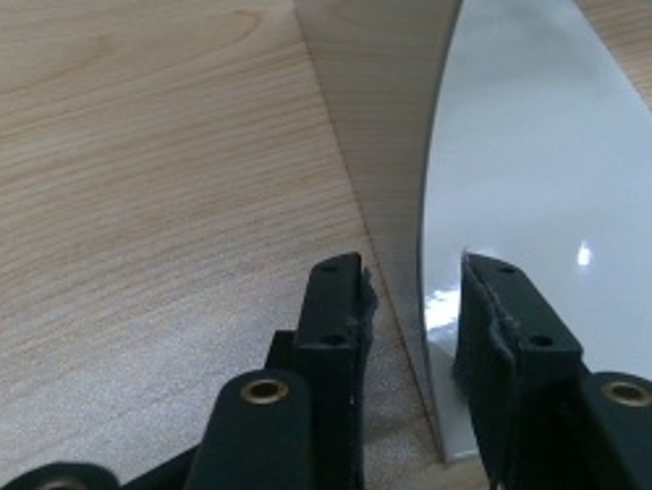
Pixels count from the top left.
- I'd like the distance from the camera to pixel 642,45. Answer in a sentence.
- In camera coordinates, pixel 642,45 has a depth of 16.9 centimeters.
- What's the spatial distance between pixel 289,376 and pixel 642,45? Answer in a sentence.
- The segment joining pixel 289,376 and pixel 642,45 has a length of 16.1 centimeters.
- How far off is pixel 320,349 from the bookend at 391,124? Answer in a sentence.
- As the crow flies, the bookend at 391,124 to pixel 320,349 is 3.8 centimeters.
